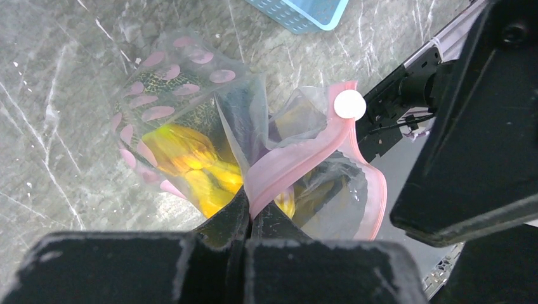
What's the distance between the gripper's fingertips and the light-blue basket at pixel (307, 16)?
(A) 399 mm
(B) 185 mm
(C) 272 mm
C
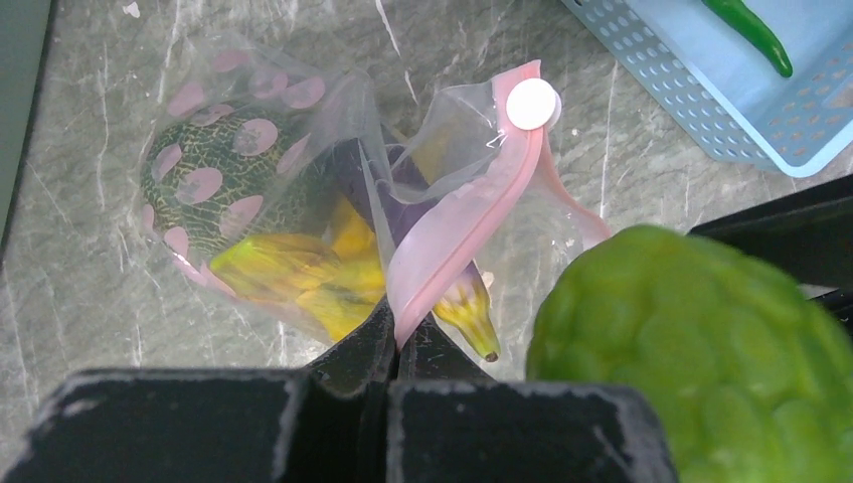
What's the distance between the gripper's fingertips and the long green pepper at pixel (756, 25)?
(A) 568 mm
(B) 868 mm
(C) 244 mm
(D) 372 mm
D
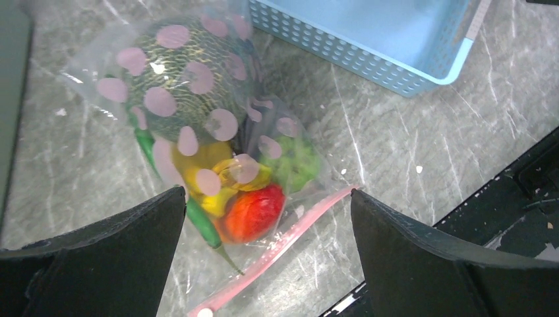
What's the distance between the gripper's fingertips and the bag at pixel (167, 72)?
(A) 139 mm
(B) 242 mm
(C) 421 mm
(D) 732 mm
A
